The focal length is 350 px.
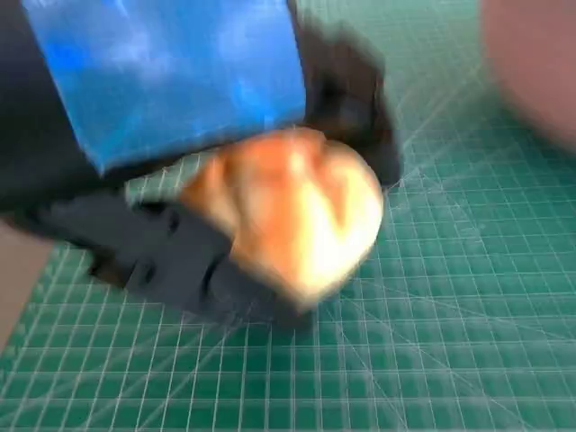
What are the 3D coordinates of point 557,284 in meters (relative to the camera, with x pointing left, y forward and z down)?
(-0.113, 0.145, 0.028)

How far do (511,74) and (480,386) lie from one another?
0.478 feet

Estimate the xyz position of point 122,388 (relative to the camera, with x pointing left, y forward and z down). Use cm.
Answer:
(6.2, 13.3, 6.4)

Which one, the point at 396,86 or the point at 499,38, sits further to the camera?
the point at 396,86

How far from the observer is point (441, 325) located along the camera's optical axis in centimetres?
13.9

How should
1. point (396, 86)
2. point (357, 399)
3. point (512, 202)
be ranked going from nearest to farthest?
point (357, 399) < point (512, 202) < point (396, 86)

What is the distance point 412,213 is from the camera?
173 millimetres

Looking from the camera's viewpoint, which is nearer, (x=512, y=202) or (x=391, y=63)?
(x=512, y=202)

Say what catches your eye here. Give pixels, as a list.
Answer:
- round bread roll (296, 211)

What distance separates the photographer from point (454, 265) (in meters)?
0.154

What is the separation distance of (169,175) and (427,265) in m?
0.145

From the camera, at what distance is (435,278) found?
0.151 metres

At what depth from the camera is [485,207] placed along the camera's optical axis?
0.564ft

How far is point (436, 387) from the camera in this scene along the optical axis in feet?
0.411

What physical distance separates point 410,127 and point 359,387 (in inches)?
5.97

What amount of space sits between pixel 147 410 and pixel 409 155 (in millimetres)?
174

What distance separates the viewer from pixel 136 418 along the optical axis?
0.413 feet

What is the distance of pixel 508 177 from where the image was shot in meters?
0.182
